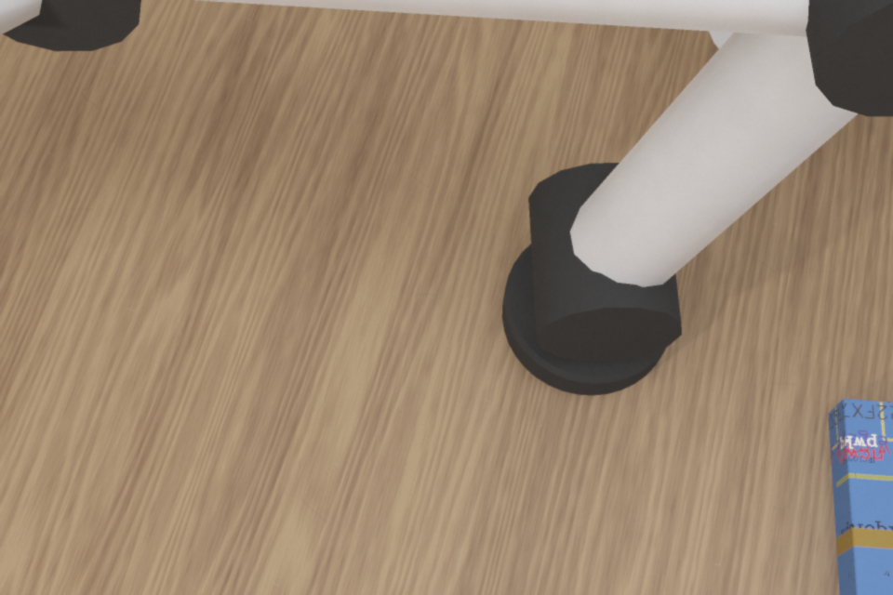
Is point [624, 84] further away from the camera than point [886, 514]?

Yes.

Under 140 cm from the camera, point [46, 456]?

Yes.

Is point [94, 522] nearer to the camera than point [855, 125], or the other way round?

point [94, 522]

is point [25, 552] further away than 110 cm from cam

No.

